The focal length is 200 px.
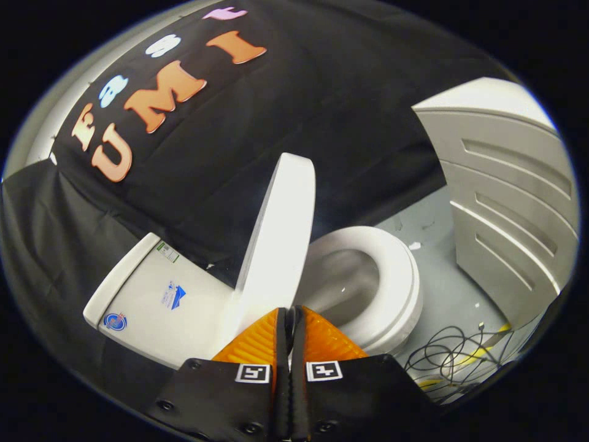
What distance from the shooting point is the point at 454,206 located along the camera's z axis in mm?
343

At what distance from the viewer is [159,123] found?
0.709 metres

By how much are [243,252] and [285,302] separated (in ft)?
3.622

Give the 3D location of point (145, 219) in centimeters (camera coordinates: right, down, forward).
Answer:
(-94.8, -2.4, 102.4)

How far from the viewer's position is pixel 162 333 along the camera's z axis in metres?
0.298

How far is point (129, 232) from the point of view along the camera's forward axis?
38.29 inches

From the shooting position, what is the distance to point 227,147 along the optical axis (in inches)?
32.48

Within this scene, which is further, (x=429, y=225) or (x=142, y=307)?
(x=429, y=225)

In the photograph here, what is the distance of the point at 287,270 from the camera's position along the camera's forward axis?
14.1 cm

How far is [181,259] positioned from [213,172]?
558 mm

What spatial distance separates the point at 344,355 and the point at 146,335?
0.425 m

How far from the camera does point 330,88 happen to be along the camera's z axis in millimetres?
687

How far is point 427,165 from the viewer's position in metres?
0.879

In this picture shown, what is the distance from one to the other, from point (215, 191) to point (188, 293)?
0.650 metres

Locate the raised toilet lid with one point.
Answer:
(280,233)

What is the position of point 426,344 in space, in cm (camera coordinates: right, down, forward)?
(36.1, 37.2, 34.8)

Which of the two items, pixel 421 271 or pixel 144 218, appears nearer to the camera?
pixel 421 271

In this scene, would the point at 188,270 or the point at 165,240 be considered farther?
the point at 165,240
